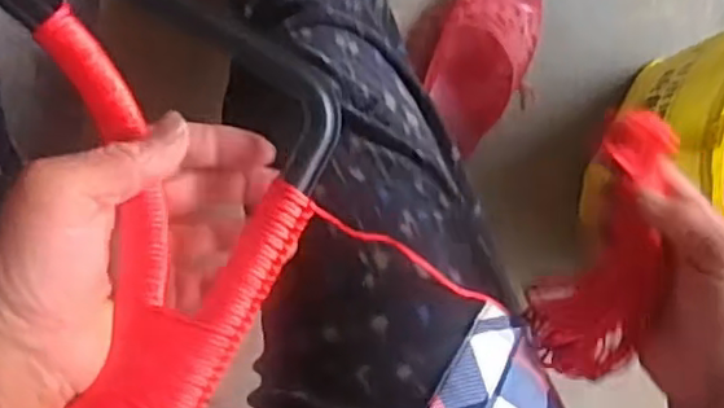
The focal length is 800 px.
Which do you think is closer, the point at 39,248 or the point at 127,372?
the point at 39,248

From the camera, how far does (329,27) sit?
570 mm

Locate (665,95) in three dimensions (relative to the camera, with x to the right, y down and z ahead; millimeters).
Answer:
(267, -96, 684)

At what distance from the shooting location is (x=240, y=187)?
396mm

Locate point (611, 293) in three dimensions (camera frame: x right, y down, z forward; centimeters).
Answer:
(13.9, 5.0, 42.9)

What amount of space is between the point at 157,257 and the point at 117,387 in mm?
58

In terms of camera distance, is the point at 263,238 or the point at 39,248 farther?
the point at 263,238

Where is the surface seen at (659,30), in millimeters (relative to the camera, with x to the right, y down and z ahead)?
(323, -187, 847)

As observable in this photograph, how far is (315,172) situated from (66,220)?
0.11 m

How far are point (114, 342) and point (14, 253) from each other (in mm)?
65

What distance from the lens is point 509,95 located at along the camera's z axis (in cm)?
77.8

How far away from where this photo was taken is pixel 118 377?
13.69 inches

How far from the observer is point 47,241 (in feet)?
1.01

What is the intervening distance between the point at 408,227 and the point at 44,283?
0.22 metres

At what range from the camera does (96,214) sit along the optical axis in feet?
1.05

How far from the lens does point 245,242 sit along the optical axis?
361 millimetres

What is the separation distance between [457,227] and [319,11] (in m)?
0.19

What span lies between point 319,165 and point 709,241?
0.20m

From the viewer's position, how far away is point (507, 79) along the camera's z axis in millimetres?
778

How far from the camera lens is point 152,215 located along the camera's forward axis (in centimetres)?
35.6
